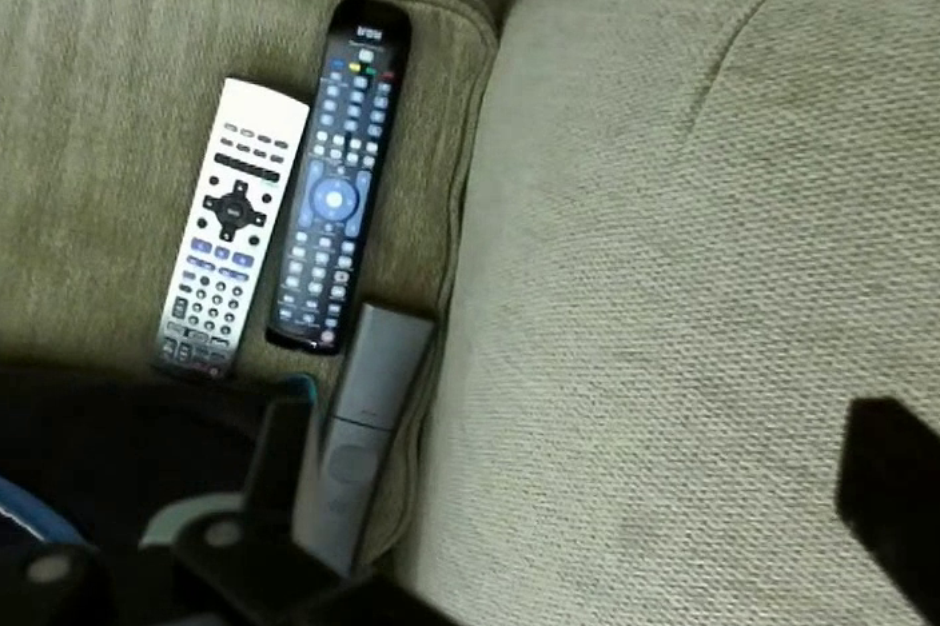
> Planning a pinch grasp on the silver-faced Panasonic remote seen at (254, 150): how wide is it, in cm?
5.0 centimeters.
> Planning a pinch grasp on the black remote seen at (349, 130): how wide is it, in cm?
4.8 centimeters.
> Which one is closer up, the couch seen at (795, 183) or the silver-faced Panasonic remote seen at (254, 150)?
The couch.
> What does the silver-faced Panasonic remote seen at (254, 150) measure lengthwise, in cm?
18.4 centimeters.
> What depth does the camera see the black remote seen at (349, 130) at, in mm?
572 millimeters.
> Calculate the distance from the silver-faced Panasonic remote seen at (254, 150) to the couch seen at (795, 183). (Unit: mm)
330 millimeters.
